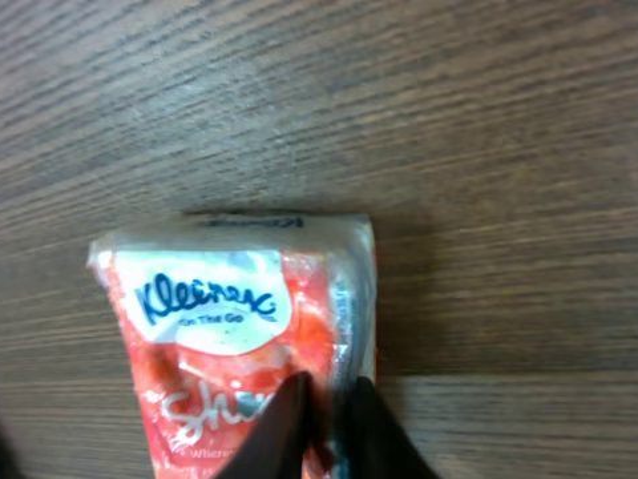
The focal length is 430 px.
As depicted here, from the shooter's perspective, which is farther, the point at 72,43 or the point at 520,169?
the point at 72,43

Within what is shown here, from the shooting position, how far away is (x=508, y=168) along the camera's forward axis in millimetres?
77

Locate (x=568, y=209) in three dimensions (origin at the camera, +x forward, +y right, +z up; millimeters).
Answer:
(75, 44, 5)

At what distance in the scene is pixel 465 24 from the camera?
0.07 m

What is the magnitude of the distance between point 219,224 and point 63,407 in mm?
120

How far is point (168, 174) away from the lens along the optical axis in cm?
10.6

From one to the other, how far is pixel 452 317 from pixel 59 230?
0.373ft

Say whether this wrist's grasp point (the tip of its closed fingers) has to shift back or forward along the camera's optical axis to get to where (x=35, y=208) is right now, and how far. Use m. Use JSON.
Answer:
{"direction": "forward", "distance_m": 0.035}

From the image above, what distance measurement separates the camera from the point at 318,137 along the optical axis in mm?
88

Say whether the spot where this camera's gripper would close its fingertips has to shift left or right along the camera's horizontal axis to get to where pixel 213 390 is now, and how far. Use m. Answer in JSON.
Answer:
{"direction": "left", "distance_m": 0.024}

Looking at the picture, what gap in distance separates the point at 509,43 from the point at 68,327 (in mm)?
150

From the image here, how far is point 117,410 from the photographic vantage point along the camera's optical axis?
150mm

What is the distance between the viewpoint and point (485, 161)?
7.8 cm

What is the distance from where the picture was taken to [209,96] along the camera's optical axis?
0.10 meters

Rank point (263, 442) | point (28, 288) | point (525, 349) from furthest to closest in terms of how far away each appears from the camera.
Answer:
1. point (28, 288)
2. point (525, 349)
3. point (263, 442)

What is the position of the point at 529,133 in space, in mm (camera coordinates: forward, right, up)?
(74, 37, 18)

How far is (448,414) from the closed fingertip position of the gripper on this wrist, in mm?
29

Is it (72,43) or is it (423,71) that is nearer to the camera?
(423,71)

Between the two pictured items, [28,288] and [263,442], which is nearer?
[263,442]

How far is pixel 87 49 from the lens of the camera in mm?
103

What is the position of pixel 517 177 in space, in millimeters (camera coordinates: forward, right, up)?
(77, 36, 11)

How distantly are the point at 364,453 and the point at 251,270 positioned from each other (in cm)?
3.6

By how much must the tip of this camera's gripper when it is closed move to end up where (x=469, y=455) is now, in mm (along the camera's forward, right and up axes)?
(6, 34, -17)

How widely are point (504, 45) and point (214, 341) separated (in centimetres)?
7.6

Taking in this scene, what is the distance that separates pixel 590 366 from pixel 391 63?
7.0 centimetres

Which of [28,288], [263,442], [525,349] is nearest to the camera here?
[263,442]

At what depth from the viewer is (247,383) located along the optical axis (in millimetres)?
89
